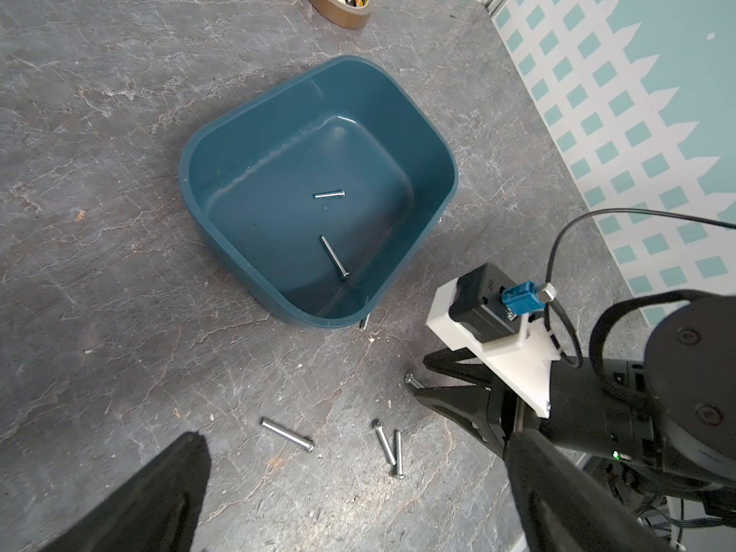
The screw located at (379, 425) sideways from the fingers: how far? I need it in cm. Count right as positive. 2.2
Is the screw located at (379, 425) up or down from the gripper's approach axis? down
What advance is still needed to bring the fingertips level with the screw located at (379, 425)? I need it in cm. 11.8
